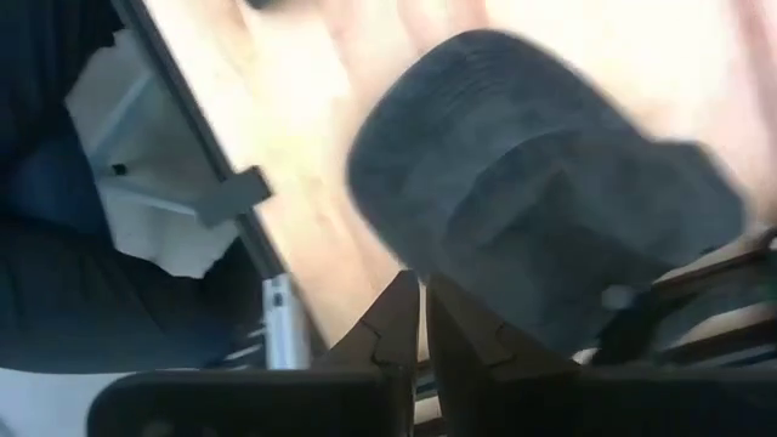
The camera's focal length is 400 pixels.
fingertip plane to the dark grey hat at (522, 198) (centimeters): 12.1
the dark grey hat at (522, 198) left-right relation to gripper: right
